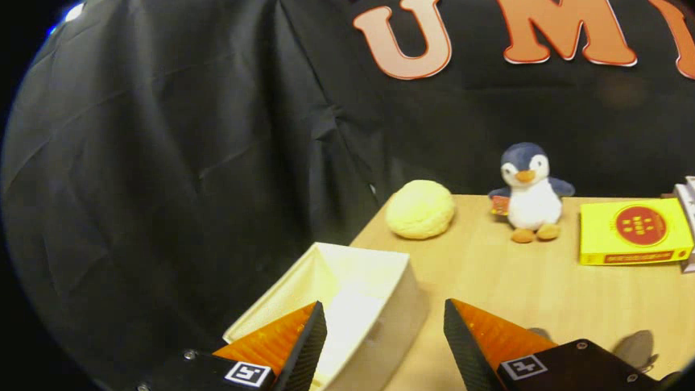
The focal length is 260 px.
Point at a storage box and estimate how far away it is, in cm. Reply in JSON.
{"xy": [371, 349], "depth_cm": 28.1}
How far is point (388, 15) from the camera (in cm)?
62.0
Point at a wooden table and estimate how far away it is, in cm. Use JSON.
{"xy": [500, 284], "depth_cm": 44.3}
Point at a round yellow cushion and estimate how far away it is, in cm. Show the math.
Pixel: (420, 210)
Edges: (387, 227), (452, 194)
Span in the image = √((452 − 387)² + (227 − 194)²) = 73 px
True span ≈ 18.0 cm
Distance from the camera = focal length × true span ÷ span in the image = 260 × 18.0 ÷ 73 = 64.1 cm
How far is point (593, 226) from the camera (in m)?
0.41
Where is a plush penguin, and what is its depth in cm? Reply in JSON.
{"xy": [531, 193], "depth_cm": 48.9}
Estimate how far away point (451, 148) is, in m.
0.84
